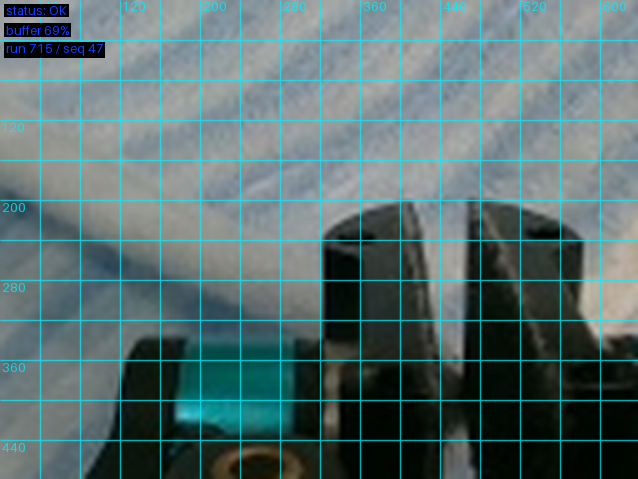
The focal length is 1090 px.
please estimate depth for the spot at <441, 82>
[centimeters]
18
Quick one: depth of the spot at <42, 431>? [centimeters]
14
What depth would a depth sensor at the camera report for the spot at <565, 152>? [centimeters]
17
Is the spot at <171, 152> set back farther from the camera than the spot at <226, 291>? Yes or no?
Yes.
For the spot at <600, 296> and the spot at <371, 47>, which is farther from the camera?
spot at <371, 47>
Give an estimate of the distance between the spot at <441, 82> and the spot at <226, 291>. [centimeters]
6
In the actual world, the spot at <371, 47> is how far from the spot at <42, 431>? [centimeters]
9
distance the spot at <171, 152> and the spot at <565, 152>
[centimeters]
6
